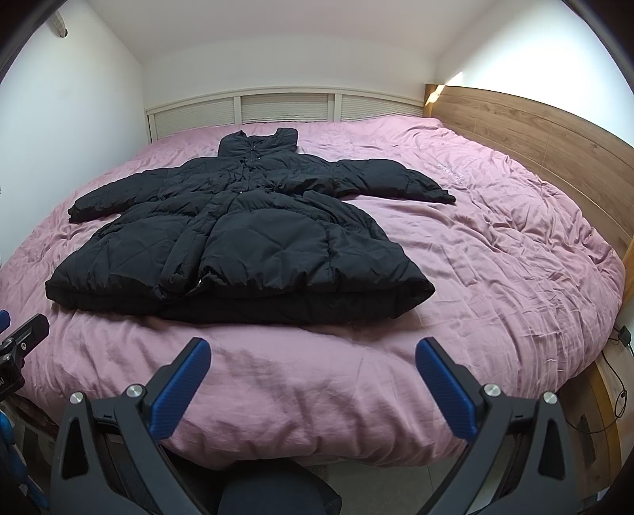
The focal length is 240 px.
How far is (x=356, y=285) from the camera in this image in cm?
26.4

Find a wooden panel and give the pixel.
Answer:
(535,130)

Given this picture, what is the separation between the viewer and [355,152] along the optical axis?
91.7cm

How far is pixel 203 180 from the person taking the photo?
547mm

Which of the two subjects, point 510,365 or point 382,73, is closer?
point 510,365

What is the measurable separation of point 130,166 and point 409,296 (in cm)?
120.8

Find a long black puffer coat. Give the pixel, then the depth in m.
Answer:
[246,237], 0.289 m

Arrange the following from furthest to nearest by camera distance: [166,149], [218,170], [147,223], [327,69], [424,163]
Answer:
[327,69], [166,149], [424,163], [218,170], [147,223]

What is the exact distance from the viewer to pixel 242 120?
5.061 feet

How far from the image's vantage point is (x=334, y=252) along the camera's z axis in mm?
296

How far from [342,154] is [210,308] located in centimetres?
82.3

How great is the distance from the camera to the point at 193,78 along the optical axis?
1225mm

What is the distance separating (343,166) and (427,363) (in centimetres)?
64.8

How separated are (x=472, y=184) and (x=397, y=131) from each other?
684 mm

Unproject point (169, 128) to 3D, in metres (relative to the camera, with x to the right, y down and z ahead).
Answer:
(-1.153, -1.109, 1.460)

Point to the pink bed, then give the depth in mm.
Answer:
(495, 257), 404 mm

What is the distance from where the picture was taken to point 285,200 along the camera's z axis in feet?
1.335

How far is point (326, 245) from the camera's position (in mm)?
324

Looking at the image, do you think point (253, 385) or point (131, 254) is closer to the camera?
point (253, 385)

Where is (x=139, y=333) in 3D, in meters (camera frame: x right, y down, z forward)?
(-0.210, 0.079, 0.231)
